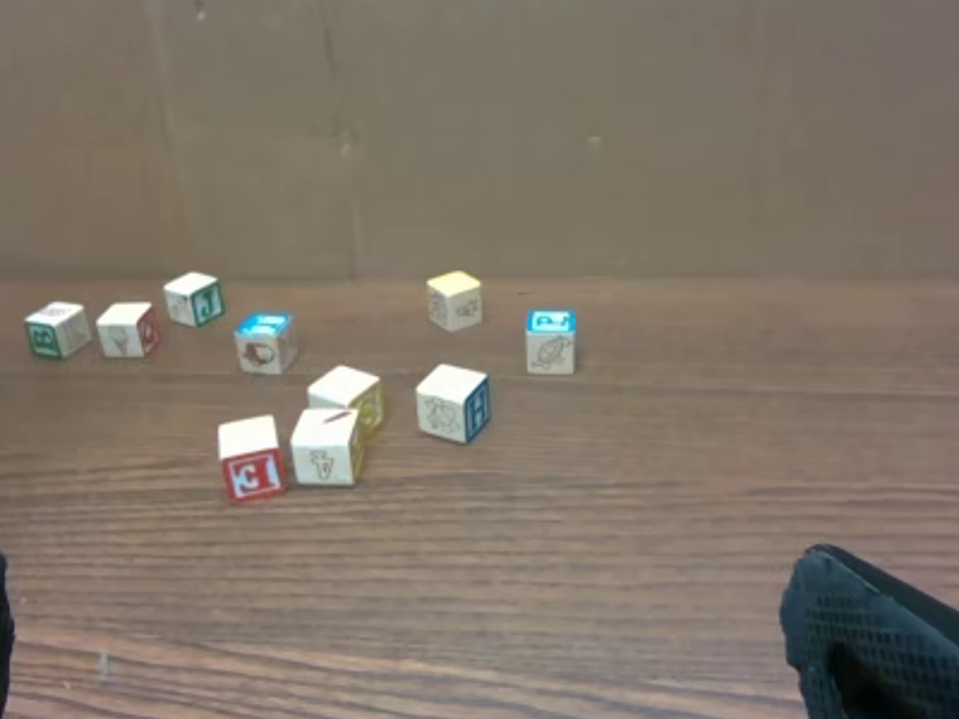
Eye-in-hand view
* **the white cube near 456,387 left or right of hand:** right
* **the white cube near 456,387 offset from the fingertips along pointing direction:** 30 centimeters
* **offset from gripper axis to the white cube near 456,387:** right 2 centimeters, down 15 centimeters
